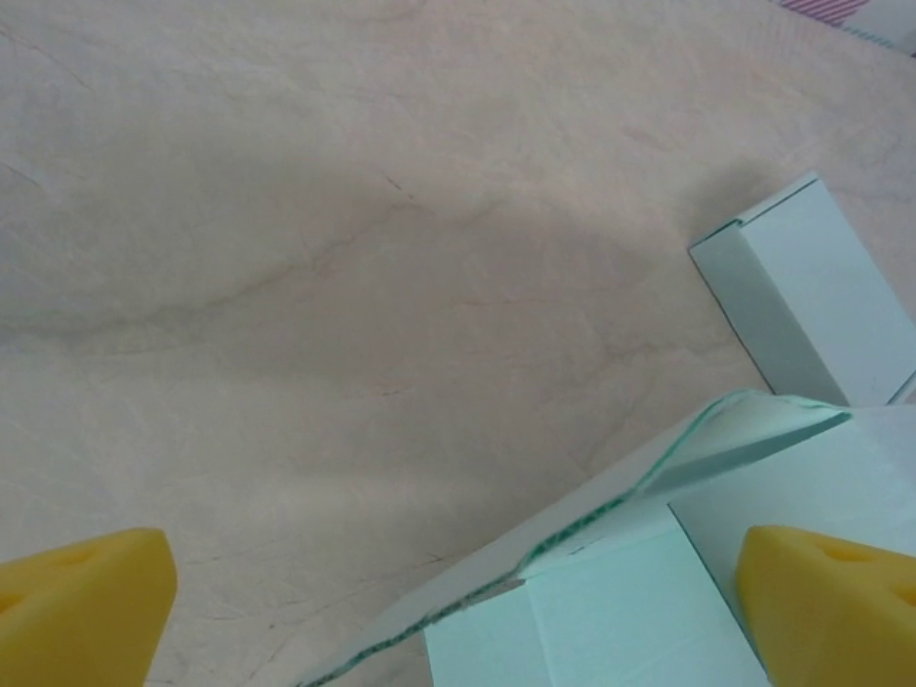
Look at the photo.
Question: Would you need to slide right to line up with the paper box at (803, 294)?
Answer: Yes.

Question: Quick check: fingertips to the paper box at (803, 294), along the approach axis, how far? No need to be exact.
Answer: 25 cm.

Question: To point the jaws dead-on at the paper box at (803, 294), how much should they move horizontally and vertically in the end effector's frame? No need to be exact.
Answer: Right by 22 cm, down by 5 cm.

